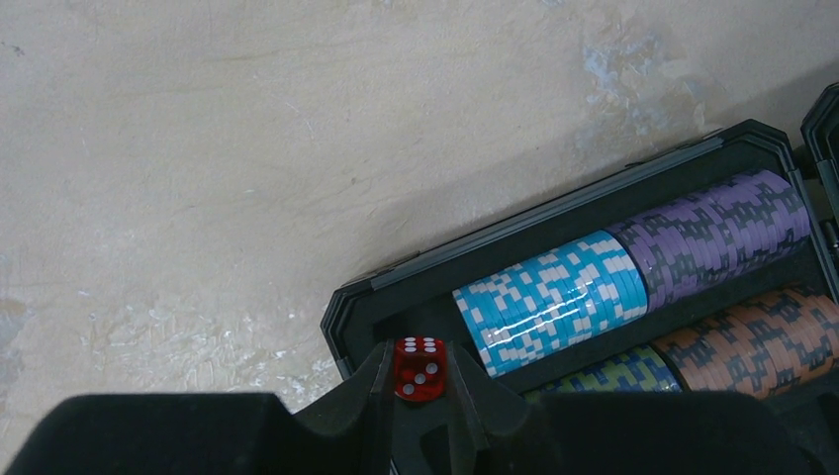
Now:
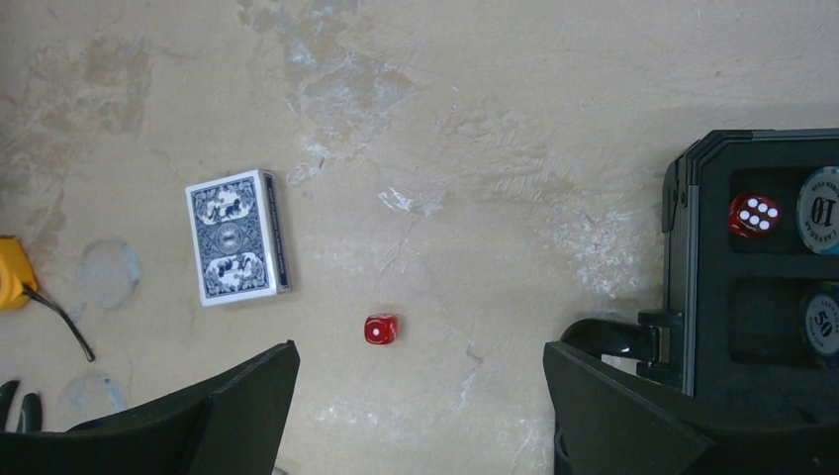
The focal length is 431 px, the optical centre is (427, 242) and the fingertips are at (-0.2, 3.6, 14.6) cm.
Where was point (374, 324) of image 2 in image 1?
out of view
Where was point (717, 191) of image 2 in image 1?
[367, 353]
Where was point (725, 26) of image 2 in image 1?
[339, 129]
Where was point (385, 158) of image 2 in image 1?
[38, 405]
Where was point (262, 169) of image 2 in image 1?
out of view
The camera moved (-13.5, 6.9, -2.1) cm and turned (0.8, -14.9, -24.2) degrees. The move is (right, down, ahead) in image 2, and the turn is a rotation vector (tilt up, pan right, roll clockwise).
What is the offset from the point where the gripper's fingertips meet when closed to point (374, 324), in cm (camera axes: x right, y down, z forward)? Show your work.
Same point in image 1: out of view, so can't triangulate
Estimated depth ≈ 28.2 cm
Right of the camera = (x - centre x) * depth / focal length = (374 - 427) * 28.2 / 431 = -3.5 cm
Down from the camera = (y - centre y) * depth / focal length = (324 - 242) * 28.2 / 431 = 5.4 cm
From the fingertips = (right, down, depth) - fingertips = (-3.5, 5.4, 28.2) - (-0.2, 3.6, 14.6) = (-3.3, 1.8, 13.6) cm
If I closed now, would that point be between the fingertips? no
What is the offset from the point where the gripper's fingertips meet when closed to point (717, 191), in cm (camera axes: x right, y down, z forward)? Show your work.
Same point in image 1: (367, 353)
Lens distortion: small
Without the rotation = (367, 353) rotated by (-0.8, 14.9, 24.2) degrees = (435, 347)
Shift in x = 435 - 717 = -282 px
Pixels from centre = 435 - 427 = 8 px
Depth = (focal length * move right - pixels from centre * move ahead) / shift = (431 * (-13.5) - 8 * (-2.1)) / (-282) = (-5818.5 - (-16.8)) / (-282) = -5801.7 / (-282) = 20.6 cm
Right of the camera ≈ 14.1 cm
Down from the camera ≈ -2.5 cm
From the fingertips = (right, down, depth) - fingertips = (14.1, -2.5, 20.6) - (-0.2, 3.6, 14.6) = (14.3, -6.1, 6.0) cm
If I closed now, would that point be between the fingertips? no
